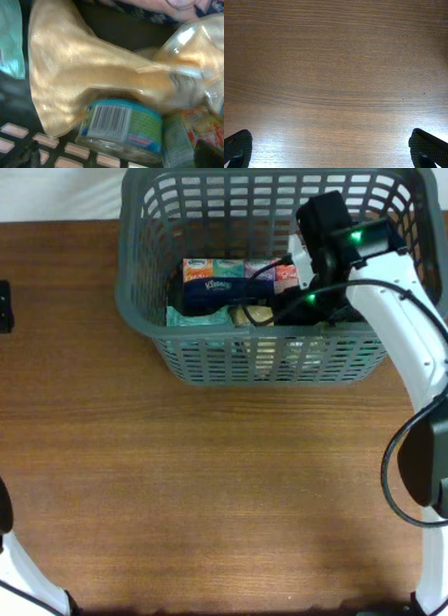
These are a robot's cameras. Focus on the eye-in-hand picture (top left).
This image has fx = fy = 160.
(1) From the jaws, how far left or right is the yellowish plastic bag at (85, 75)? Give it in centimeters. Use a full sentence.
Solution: Compared with the fingertips, the yellowish plastic bag at (85, 75) sits off to the side by 3 cm to the left.
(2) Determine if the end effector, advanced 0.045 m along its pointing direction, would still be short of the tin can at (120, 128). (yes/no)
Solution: No.
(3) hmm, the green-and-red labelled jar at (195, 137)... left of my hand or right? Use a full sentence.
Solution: Relative to the gripper, the green-and-red labelled jar at (195, 137) is on the right.
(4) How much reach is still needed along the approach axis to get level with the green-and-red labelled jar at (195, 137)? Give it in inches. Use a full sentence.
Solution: The axial distance from the jaws to the green-and-red labelled jar at (195, 137) is 1 in.
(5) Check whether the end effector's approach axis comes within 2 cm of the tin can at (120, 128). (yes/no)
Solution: Yes.
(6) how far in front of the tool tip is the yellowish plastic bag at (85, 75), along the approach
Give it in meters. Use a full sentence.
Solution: Looking down the gripper's axis, the fingertips are behind the yellowish plastic bag at (85, 75) by 0.06 m.
